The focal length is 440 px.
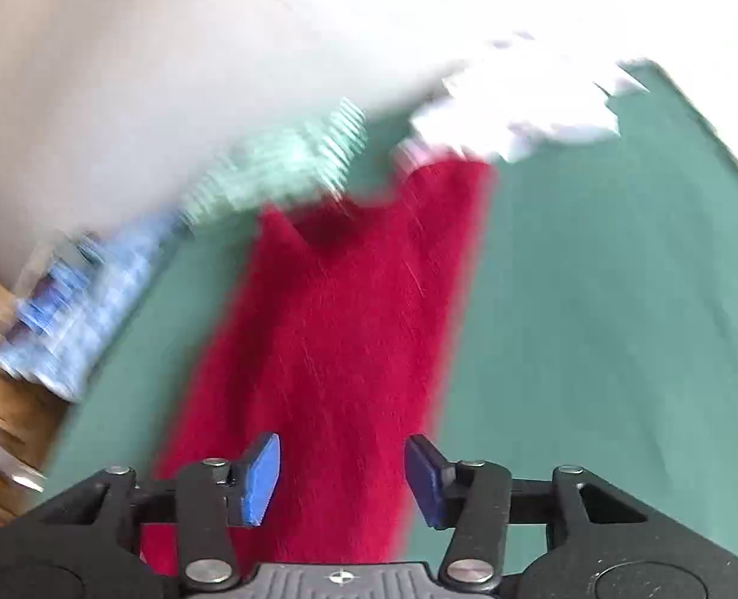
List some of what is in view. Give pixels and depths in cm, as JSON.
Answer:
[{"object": "white garment", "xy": [520, 106], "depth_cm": 43.1}, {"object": "striped cloth", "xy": [281, 166], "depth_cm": 53.4}]

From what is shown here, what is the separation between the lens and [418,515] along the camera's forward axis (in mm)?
213

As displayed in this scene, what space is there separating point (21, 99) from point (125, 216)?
0.43 m

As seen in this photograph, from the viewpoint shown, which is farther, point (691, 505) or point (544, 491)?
point (691, 505)

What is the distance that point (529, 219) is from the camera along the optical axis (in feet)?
1.12

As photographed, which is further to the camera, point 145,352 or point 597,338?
point 145,352

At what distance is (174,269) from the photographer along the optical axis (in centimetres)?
59.1

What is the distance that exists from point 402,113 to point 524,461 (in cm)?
53.6

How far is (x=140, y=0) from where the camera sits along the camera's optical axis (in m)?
0.54

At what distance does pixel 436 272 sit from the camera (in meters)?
0.33

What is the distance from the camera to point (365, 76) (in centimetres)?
60.4

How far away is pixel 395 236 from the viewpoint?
1.173 feet

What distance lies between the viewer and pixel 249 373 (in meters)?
0.33

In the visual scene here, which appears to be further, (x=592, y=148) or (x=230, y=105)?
(x=230, y=105)

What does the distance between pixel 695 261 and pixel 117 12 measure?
87.4cm

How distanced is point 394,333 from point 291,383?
3.15 inches

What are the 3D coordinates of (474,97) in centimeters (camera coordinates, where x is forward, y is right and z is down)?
(47.2, 12.5, -23.8)

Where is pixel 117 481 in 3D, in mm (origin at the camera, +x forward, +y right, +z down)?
(74, -51, 36)
